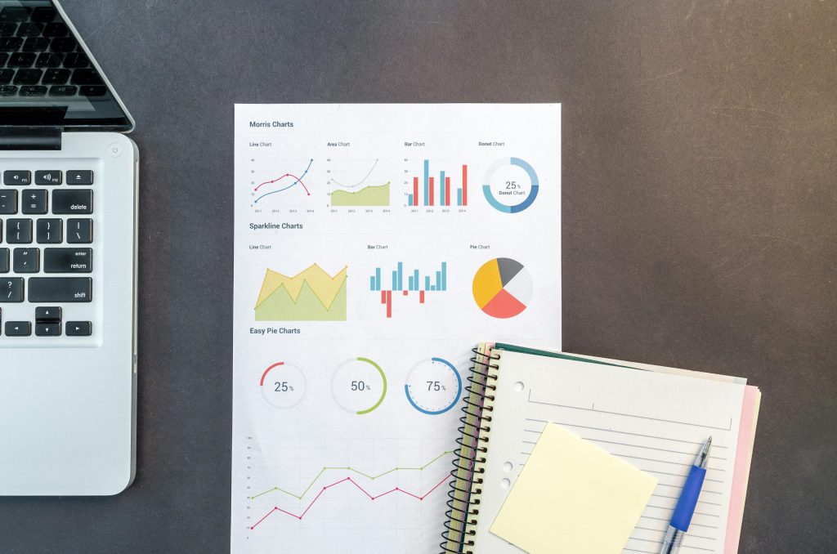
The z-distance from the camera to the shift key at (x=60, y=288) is 18.5in.
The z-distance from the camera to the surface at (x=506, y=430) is 18.8in.
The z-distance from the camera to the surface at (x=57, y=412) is 18.6in.
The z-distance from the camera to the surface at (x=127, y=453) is 18.7in.
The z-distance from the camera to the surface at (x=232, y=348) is 19.5in.
